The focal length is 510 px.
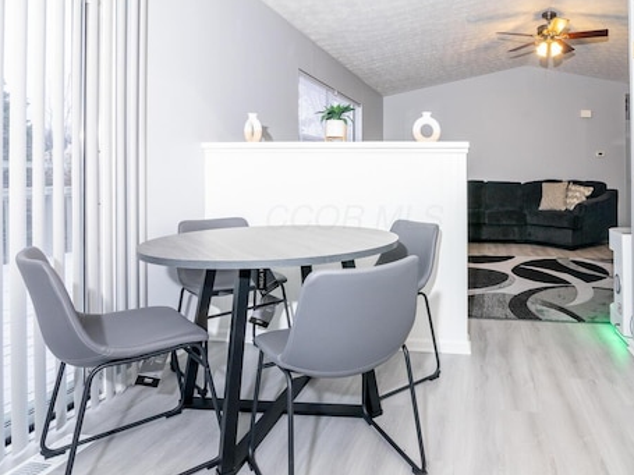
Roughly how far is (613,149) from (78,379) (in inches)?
323

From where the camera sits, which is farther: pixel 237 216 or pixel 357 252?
pixel 237 216

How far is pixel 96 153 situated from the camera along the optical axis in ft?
7.44

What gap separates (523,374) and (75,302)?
6.89 ft

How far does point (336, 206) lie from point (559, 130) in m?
6.49

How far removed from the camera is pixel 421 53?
20.6 feet

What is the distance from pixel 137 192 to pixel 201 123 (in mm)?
749

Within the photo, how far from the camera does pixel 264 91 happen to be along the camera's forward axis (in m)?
4.03

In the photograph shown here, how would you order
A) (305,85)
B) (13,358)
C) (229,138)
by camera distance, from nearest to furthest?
(13,358) < (229,138) < (305,85)

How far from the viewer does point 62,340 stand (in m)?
1.51

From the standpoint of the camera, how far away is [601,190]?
677 cm

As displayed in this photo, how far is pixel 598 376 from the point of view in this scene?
2404 mm

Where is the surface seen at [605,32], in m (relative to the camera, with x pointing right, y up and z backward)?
(2.84, 2.01, -4.72)

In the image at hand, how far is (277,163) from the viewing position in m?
3.03

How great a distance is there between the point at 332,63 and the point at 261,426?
184 inches

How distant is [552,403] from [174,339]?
1.59 metres

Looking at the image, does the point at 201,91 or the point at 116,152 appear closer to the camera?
the point at 116,152

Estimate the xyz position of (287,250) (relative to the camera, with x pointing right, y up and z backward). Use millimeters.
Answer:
(-95, -41, -1712)

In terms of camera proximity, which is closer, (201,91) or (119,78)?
(119,78)

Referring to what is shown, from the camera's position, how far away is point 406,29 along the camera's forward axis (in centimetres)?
513

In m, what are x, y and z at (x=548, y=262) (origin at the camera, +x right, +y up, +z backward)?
(2.58, -0.28, -5.49)

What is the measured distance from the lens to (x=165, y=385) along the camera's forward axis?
8.38 feet

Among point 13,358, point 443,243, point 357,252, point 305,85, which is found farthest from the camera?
point 305,85
